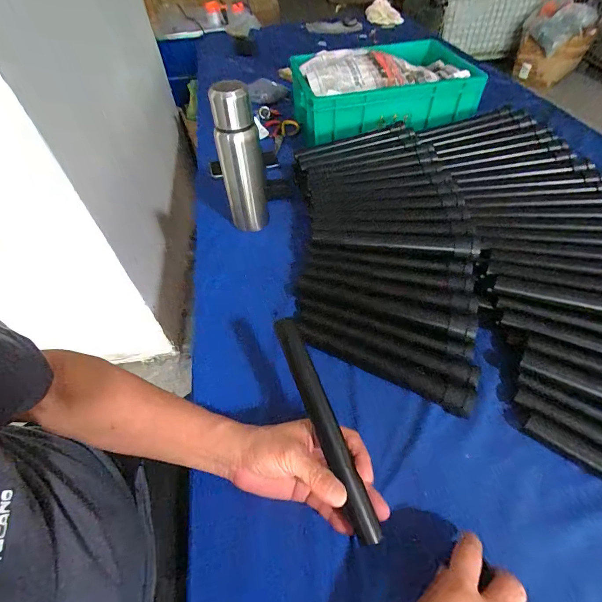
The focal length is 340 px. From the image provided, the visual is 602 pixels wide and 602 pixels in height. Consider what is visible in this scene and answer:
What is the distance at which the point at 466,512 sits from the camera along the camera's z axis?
0.353 m

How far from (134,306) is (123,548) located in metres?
0.830

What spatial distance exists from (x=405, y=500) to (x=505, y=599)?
115mm

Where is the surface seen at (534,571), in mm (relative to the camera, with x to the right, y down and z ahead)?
(218, 252, 320)

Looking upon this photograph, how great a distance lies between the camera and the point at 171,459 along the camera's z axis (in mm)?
363

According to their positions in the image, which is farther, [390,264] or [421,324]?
[390,264]

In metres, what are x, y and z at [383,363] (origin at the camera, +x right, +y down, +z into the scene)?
(0.111, 0.083, 0.460)

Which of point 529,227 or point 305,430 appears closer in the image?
point 305,430

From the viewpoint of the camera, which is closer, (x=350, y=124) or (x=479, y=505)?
(x=479, y=505)

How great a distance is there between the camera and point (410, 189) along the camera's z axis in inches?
23.57

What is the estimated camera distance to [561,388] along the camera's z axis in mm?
405

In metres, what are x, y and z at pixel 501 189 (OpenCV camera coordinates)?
(0.359, -0.200, 0.617)

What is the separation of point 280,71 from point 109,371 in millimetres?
1158

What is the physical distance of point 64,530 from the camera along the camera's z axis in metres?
0.287

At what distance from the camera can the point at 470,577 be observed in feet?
0.874

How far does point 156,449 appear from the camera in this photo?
1.179 ft

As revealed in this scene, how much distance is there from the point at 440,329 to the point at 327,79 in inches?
24.43

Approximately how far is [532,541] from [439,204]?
0.450 m

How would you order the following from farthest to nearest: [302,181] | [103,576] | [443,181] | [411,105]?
[411,105], [302,181], [443,181], [103,576]

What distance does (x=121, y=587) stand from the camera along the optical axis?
0.309m

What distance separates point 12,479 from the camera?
23.8cm

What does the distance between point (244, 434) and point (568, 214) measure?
58.4cm

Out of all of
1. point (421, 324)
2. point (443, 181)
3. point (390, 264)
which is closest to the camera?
point (421, 324)
